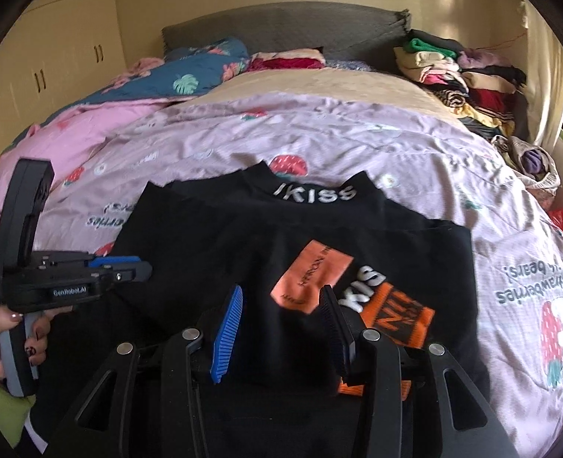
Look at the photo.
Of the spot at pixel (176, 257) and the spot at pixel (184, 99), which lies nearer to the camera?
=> spot at pixel (176, 257)
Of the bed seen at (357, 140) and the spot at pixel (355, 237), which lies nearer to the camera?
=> spot at pixel (355, 237)
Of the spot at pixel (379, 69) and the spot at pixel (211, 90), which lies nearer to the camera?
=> spot at pixel (211, 90)
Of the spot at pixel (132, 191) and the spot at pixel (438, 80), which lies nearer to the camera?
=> spot at pixel (132, 191)
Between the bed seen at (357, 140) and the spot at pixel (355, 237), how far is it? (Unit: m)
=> 0.254
